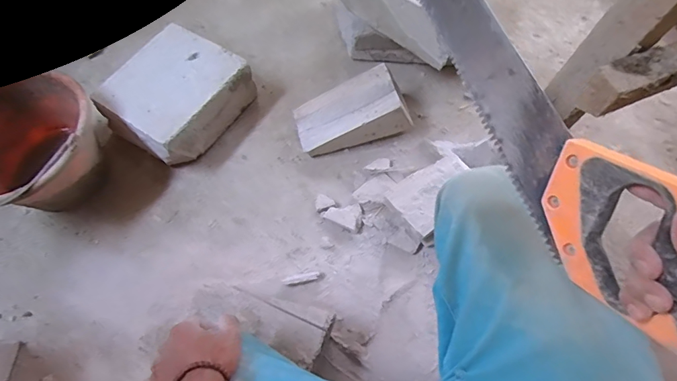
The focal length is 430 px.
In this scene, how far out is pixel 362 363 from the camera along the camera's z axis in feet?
2.178

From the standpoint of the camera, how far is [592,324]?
359mm

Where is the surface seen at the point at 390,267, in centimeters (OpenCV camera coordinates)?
(8.8, 13.0, 72.6)

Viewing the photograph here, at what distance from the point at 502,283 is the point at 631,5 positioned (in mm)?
323

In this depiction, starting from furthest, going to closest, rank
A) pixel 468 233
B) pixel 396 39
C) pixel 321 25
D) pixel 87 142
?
pixel 321 25
pixel 396 39
pixel 87 142
pixel 468 233

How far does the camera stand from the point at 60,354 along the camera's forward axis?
69.4 centimetres

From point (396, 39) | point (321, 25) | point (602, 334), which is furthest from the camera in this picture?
point (321, 25)

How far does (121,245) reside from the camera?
76.7 cm

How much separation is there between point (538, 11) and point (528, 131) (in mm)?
724

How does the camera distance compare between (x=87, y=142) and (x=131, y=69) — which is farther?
(x=131, y=69)

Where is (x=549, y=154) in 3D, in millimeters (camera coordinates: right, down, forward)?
(186, -32, 381)

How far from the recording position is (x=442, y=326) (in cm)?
42.8

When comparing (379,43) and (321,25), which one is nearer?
(379,43)

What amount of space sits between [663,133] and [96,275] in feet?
3.505

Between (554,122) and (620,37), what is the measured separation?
19.0 centimetres

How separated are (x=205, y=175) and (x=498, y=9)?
2.397 ft

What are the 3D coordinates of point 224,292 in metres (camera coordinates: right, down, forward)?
(-0.168, 0.151, 0.636)

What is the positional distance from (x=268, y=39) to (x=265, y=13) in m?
0.084

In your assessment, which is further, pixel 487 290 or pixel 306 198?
pixel 306 198

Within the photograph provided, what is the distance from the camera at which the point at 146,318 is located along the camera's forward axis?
0.712m

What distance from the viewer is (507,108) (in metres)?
0.414

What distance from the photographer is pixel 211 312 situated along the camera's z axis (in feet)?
2.002

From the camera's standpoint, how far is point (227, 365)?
43.6 centimetres
